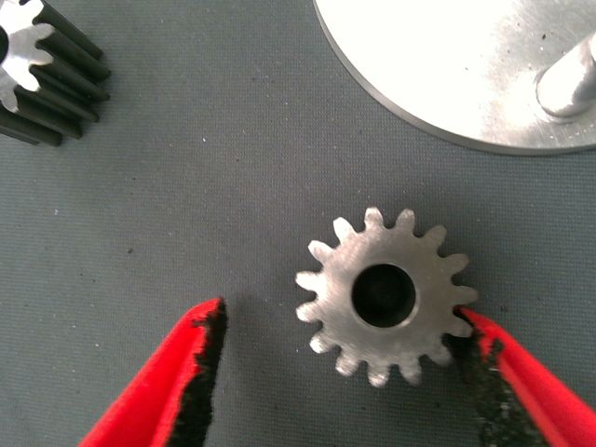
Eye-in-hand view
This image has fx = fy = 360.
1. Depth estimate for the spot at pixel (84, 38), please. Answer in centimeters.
The range from the camera to the spot at pixel (84, 38) is 11.2 cm.
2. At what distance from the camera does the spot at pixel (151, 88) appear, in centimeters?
The estimated depth of the spot at pixel (151, 88) from the camera is 11.8 cm.
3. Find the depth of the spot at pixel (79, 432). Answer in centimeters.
The distance between the lens and the spot at pixel (79, 432) is 11.3 cm.
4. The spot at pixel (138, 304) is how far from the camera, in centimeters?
Measured from the camera, the spot at pixel (138, 304) is 11.4 cm away.
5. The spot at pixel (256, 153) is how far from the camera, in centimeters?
The distance from the camera to the spot at pixel (256, 153) is 11.3 cm.
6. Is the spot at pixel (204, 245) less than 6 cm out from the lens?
no
